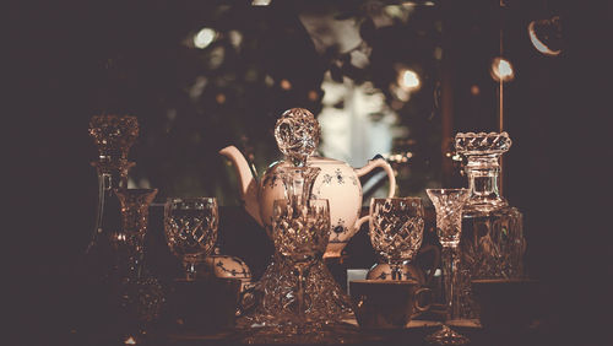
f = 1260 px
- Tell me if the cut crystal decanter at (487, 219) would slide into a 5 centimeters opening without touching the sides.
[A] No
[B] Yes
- [A]
